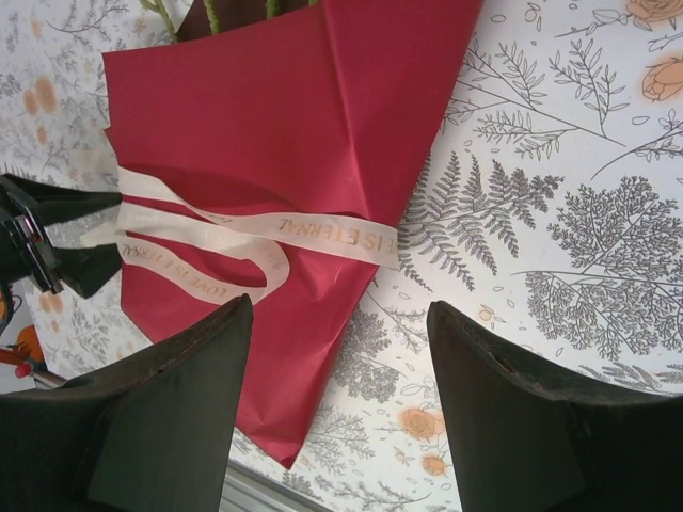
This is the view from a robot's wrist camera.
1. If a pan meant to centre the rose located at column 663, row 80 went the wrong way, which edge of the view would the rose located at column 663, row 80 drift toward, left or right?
right
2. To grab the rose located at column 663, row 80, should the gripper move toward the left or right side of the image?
right
